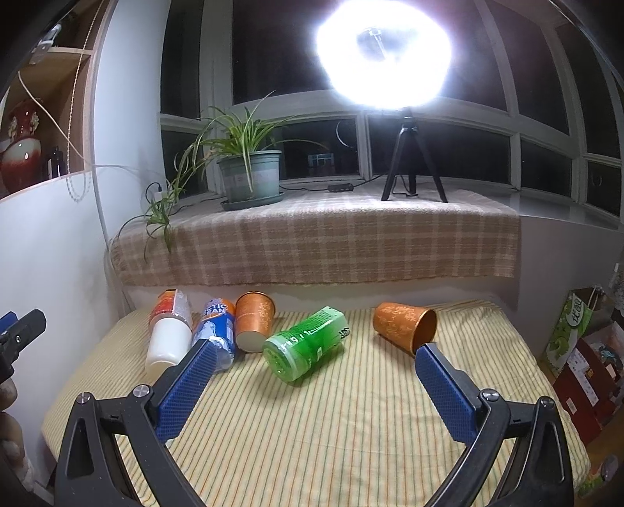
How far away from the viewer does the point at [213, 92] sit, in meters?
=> About 0.891 meters.
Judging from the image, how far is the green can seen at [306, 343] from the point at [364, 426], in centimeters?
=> About 12.9 centimeters.
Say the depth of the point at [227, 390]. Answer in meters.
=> That's 0.292 meters.
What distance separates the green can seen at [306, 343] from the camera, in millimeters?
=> Close to 302 millimeters.
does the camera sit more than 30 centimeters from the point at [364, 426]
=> no
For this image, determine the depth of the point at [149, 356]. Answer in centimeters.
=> 26.9 centimeters, roughly.
